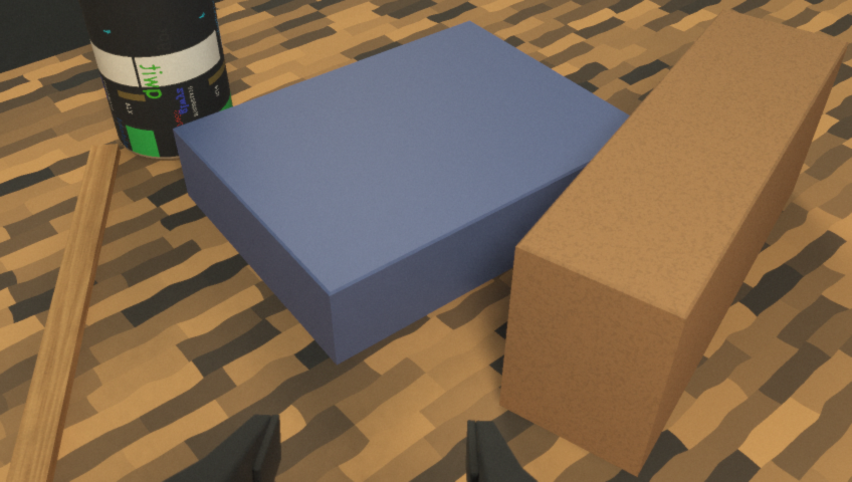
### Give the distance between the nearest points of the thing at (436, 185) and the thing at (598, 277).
0.2 in

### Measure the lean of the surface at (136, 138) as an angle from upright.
0°

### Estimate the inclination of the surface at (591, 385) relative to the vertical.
0°

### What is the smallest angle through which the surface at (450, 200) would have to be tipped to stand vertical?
90°

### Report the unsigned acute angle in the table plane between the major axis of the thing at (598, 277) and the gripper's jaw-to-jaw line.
58°

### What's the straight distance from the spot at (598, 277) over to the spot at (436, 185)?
4.0 in

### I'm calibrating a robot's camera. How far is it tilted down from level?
42°

